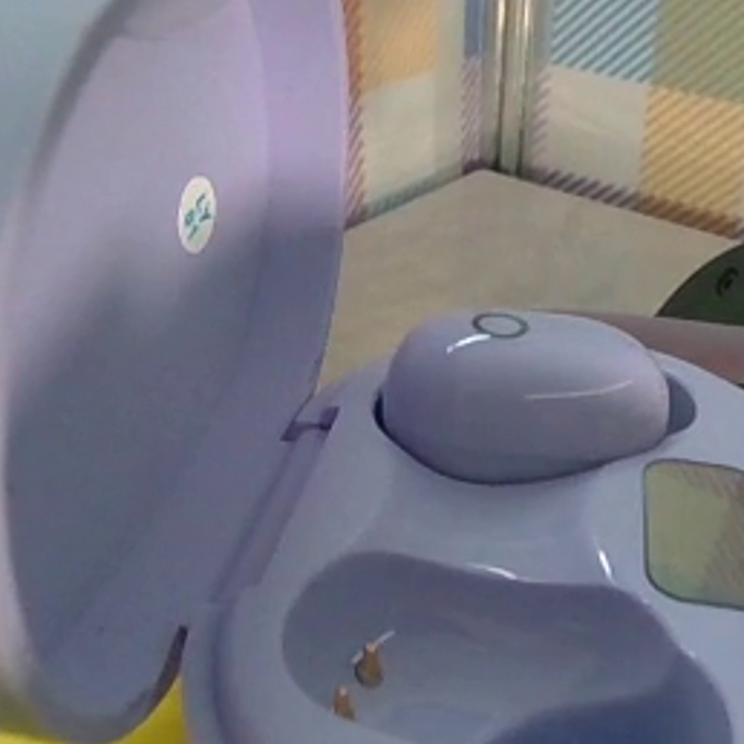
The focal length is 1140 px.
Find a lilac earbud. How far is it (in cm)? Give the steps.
Position in the image: (497, 396)
Opposite edges: (382, 397), (670, 397)
Span in pixels = 670 - 382 = 288 px
True span ~ 2.1 cm
Depth = focal length * true span / span in pixels = 1140 * 2.1 / 288 = 8.3 cm
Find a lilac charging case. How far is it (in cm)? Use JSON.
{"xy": [85, 485], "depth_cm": 6.8}
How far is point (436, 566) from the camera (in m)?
0.07
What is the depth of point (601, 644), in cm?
6.6
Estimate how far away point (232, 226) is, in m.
0.09
